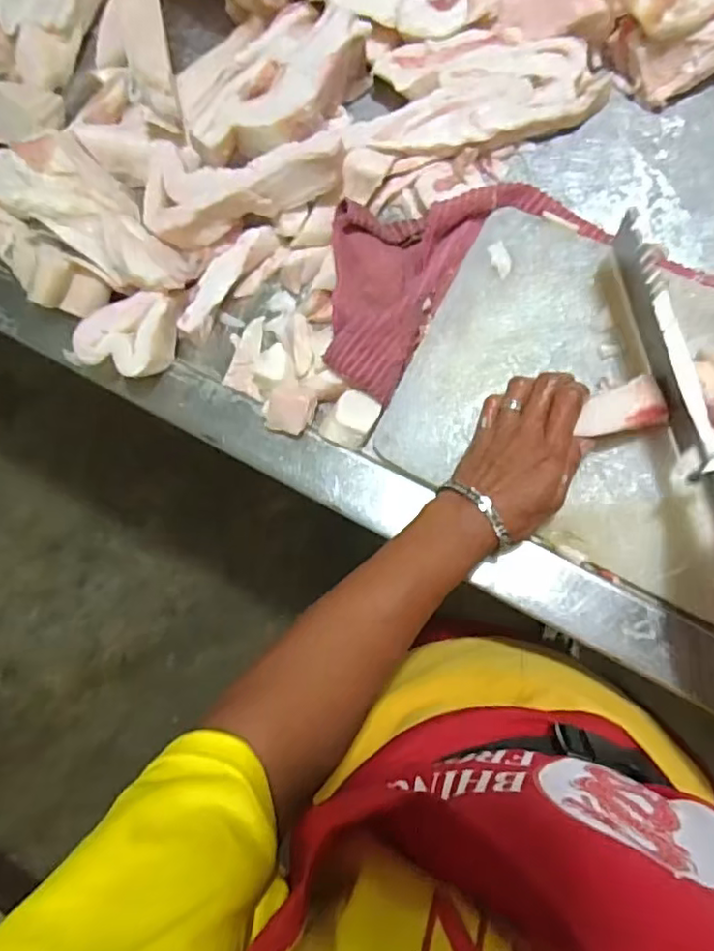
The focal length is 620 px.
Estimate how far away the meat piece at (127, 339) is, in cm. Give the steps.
Edges: (72, 335), (177, 335)
Physical size ≈ 8.9 cm
Size in the image = 177 - 72 = 105 px
Distance from the camera = focal length · physical size / size in the image = 620 · 8.9 / 105 = 52.6 cm
